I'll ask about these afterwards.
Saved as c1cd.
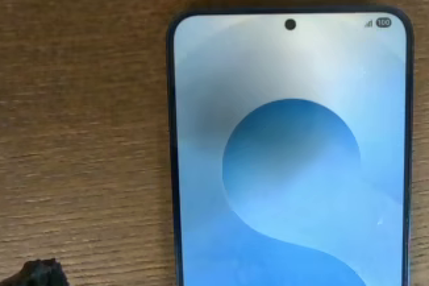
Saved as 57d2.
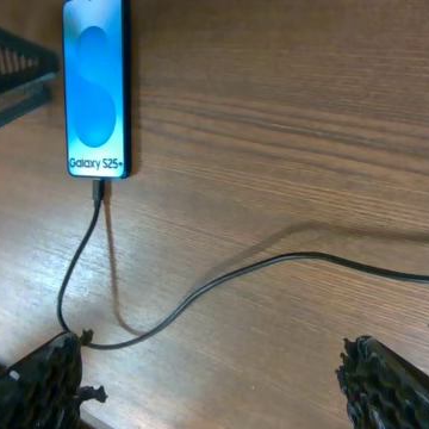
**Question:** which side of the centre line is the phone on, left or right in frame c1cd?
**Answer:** right

